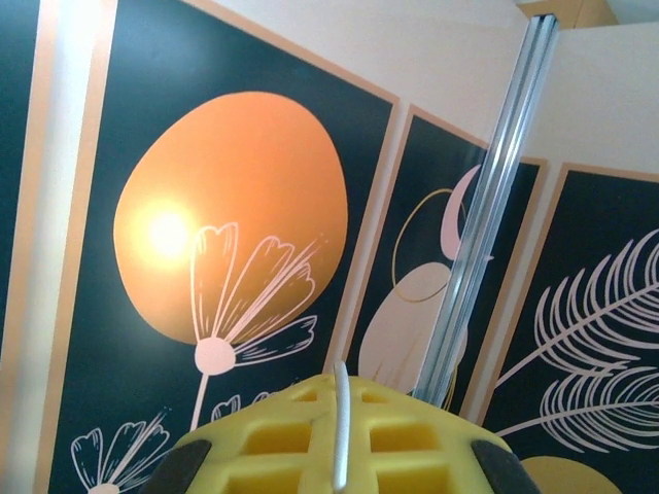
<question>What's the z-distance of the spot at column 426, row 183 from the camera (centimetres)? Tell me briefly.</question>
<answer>In camera coordinates, the spot at column 426, row 183 has a depth of 58.4 centimetres.</answer>
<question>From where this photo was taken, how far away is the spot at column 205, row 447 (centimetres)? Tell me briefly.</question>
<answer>Along the camera's viewing axis, the spot at column 205, row 447 is 6.2 centimetres out.</answer>
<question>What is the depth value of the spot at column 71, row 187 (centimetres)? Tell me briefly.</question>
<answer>The z-distance from the camera to the spot at column 71, row 187 is 29.7 centimetres.</answer>
